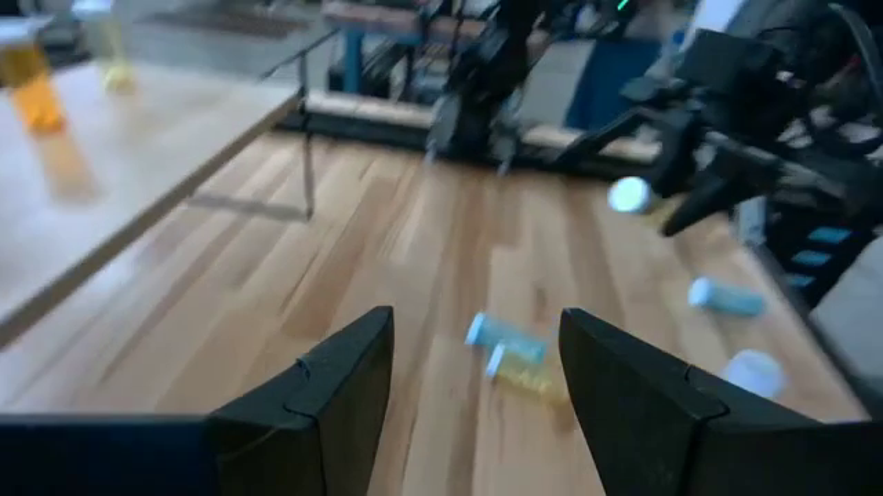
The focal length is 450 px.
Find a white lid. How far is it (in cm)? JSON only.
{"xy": [498, 353], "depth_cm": 34.6}
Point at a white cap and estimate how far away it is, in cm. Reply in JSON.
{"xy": [752, 371], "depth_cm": 30.3}
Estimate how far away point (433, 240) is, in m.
0.491
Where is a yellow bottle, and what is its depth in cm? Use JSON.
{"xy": [100, 36], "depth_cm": 35.3}
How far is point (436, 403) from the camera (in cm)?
32.7
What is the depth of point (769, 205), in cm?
61.8
